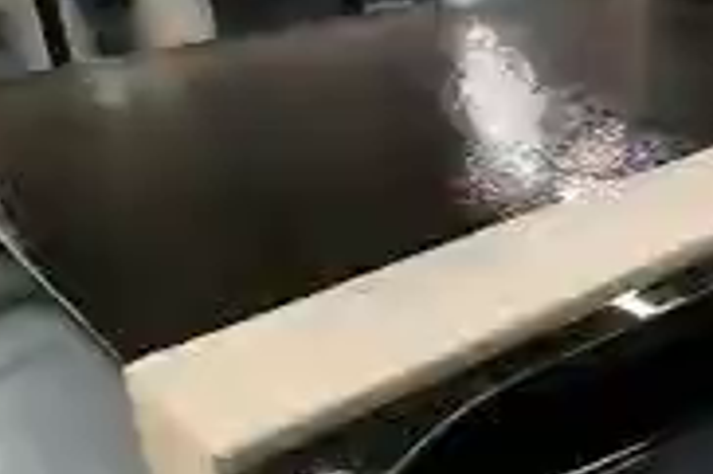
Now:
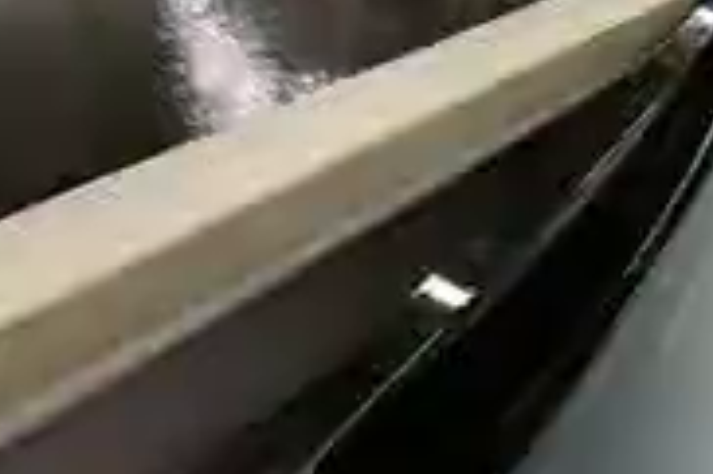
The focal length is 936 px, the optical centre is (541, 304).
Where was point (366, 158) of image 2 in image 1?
out of view
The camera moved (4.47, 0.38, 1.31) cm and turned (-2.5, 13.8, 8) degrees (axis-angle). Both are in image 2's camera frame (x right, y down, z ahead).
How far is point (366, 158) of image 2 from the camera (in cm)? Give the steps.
Same point in image 1: out of view, so can't triangulate
Estimated depth ≈ 28.3 cm
